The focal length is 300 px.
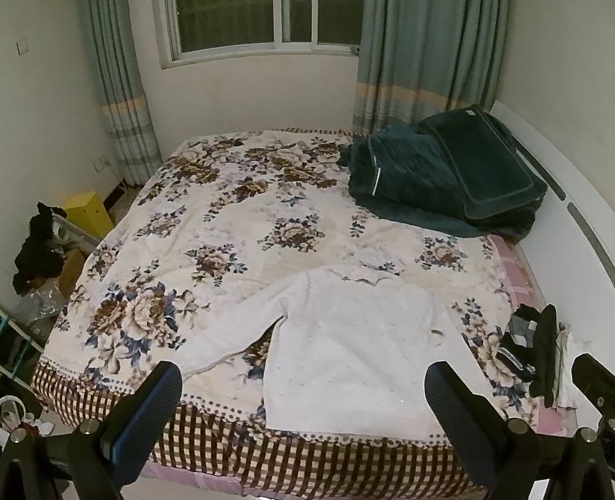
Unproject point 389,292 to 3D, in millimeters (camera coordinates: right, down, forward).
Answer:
(199, 101, 694)

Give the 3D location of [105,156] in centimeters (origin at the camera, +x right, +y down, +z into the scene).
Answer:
(-124.1, -60.9, 146.5)

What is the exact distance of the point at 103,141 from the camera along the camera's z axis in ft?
4.63

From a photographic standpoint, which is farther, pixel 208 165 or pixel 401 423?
pixel 208 165

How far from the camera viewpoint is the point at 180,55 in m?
1.30

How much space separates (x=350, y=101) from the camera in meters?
1.37

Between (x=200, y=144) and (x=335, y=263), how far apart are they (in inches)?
36.98

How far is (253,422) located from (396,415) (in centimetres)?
26.8

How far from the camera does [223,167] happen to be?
43.00 inches

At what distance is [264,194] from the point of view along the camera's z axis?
96.0 centimetres

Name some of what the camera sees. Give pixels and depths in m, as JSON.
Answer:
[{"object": "white sweater", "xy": [348, 350], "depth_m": 0.575}]

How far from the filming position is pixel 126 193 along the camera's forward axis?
1679mm

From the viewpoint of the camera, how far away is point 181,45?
4.177 feet

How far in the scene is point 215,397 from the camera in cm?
49.6

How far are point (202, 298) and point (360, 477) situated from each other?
0.52m

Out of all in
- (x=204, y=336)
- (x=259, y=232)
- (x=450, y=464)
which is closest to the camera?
(x=450, y=464)

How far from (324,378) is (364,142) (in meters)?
0.78

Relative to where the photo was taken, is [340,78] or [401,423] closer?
[401,423]
